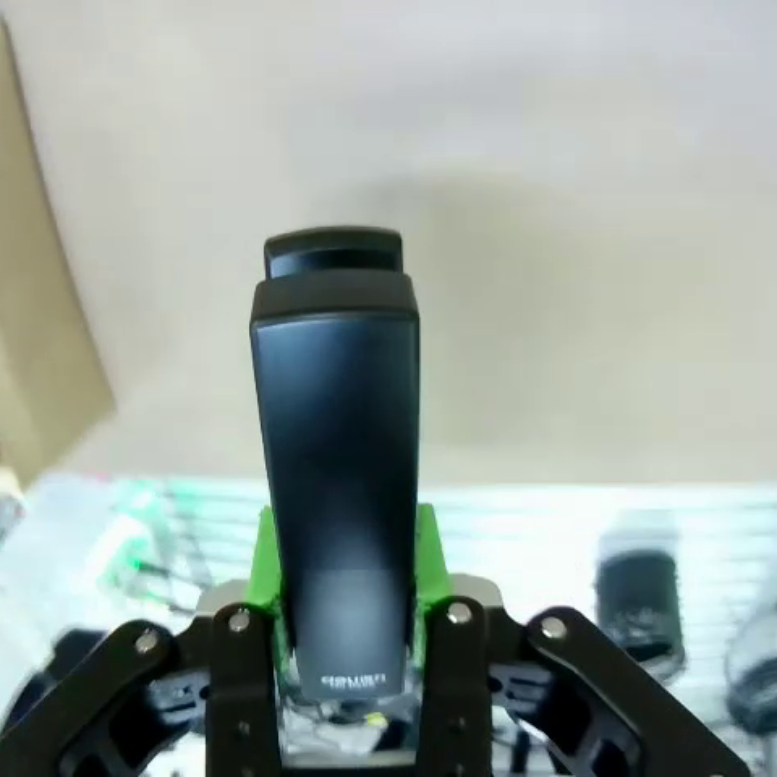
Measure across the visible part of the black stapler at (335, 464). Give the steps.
Actual size ≈ 2.8 cm
Edge pixels: (266, 464), (418, 464)
Size in the image = 418 - 266 = 152 px
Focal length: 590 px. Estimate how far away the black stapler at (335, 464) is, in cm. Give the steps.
Distance = focal length × actual size / size in the image = 590 × 2.8 / 152 = 10.9 cm
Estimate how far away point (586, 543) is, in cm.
44.6
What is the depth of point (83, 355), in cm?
30.0
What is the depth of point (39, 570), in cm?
52.1
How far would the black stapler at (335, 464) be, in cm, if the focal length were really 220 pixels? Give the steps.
Distance = focal length × actual size / size in the image = 220 × 2.8 / 152 = 4.1 cm
